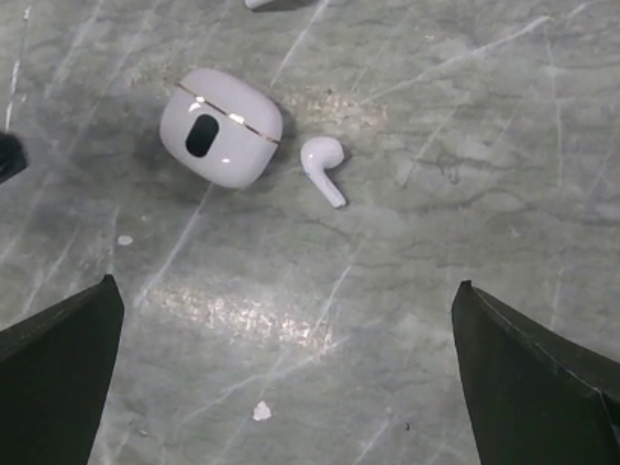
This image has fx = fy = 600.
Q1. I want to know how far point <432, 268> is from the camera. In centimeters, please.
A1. The distance between the lens and point <432, 268> is 25.3 centimetres.

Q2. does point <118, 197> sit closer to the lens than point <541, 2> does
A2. no

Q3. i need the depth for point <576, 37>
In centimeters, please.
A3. The z-distance from the camera to point <576, 37> is 23.5 centimetres.

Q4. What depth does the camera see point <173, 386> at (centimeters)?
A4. In camera coordinates, point <173, 386> has a depth of 28.9 centimetres.

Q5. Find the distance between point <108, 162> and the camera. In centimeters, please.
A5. Point <108, 162> is at a depth of 29.7 centimetres.

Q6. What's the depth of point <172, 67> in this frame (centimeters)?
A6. Point <172, 67> lies at roughly 28.6 centimetres from the camera.

